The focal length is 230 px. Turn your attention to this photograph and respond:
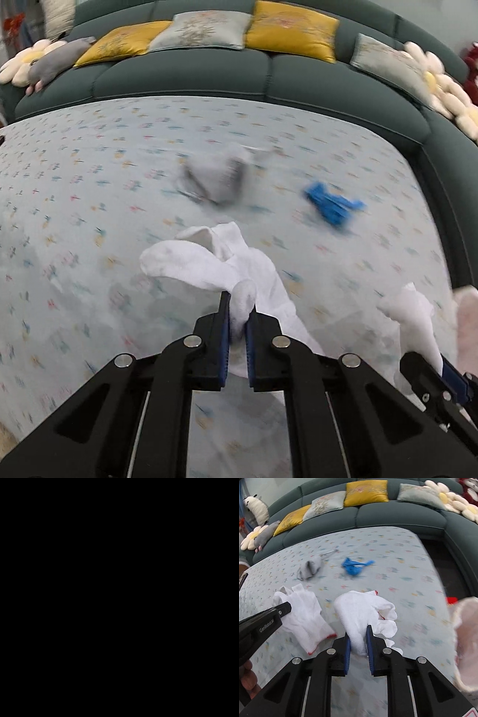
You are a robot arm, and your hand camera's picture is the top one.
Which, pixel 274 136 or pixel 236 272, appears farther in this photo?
pixel 274 136

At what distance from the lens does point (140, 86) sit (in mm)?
639

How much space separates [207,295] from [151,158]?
0.190 meters

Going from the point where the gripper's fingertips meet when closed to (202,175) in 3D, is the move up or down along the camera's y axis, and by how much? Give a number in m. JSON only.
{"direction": "up", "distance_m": 0.100}

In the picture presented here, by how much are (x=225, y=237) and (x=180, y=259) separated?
35 mm

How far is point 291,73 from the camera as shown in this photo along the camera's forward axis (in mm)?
629

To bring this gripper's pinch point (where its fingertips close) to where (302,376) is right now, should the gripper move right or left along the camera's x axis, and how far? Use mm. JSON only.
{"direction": "right", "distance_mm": 21}

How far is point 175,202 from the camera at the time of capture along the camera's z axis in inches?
8.97

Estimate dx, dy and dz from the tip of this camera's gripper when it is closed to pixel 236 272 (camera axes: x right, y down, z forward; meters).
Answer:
(-0.001, -0.015, 0.003)

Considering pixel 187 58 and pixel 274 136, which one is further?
pixel 187 58

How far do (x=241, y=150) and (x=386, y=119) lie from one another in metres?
0.760

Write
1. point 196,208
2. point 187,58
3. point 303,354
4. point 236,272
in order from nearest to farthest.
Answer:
point 303,354, point 236,272, point 196,208, point 187,58

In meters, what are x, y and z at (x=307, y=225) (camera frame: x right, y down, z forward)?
(0.070, -0.014, 0.224)

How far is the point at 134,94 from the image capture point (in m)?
0.657

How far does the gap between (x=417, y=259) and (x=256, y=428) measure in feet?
0.821

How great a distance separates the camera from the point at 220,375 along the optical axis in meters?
0.066

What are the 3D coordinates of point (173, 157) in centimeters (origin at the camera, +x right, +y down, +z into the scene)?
(-8.4, -10.4, 26.6)

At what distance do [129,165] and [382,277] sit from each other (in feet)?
1.061

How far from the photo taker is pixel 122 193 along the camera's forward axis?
0.231 meters

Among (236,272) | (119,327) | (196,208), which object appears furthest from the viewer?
(196,208)

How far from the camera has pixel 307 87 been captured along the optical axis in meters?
0.625

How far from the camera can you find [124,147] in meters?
0.276

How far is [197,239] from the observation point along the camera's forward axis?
140mm

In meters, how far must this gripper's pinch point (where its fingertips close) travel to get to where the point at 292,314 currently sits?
0.044

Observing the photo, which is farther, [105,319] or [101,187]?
[101,187]

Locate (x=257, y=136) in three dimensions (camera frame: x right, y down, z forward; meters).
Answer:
(0.026, -0.147, 0.299)

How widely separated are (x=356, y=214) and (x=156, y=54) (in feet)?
3.193
